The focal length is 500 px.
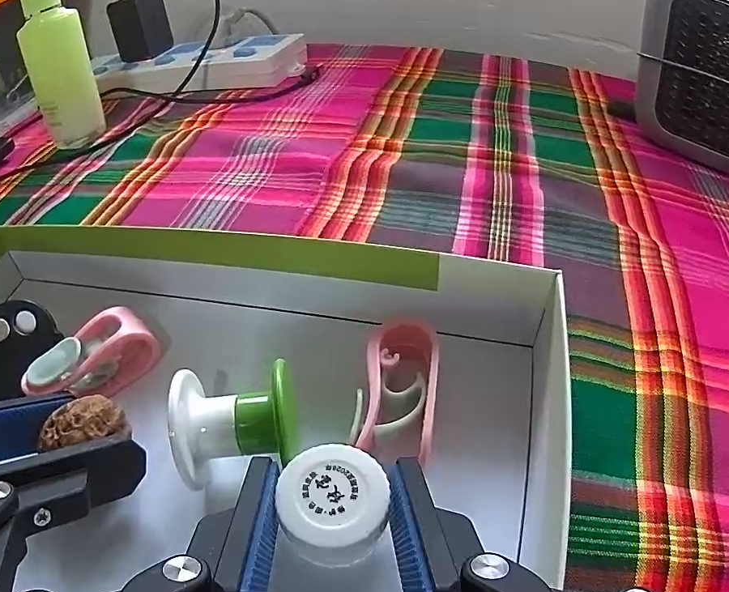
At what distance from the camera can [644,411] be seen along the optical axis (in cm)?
14.6

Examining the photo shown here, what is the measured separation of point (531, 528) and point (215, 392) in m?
0.107

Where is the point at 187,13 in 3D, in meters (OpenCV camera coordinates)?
(-0.203, -0.348, 0.506)

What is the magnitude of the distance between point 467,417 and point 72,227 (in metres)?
0.166

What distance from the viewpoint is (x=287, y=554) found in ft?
0.388

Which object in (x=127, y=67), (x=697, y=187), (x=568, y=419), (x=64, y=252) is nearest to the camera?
(x=568, y=419)

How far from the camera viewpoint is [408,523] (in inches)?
3.54

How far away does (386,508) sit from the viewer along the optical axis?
0.103 meters

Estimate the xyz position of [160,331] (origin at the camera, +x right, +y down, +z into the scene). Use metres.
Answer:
(-0.077, 0.013, 0.178)

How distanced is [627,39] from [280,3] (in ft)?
1.219

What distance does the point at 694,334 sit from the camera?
0.550 ft

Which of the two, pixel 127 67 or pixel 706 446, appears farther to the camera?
pixel 127 67

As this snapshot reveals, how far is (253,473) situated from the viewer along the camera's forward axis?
105mm

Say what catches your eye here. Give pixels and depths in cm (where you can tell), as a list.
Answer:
- small white-capped jar (333, 494): 10.6 cm
- green bottle (61, 57): 27.9 cm
- grey fan heater (726, 73)

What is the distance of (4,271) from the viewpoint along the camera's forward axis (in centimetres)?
19.5

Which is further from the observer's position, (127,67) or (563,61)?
(563,61)

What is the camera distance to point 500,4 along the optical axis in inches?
17.17

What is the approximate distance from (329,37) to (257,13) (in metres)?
0.089
